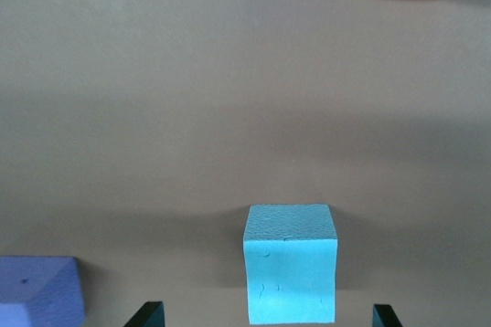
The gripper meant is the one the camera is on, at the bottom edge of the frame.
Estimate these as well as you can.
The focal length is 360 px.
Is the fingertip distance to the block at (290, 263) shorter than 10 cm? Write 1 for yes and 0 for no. 1
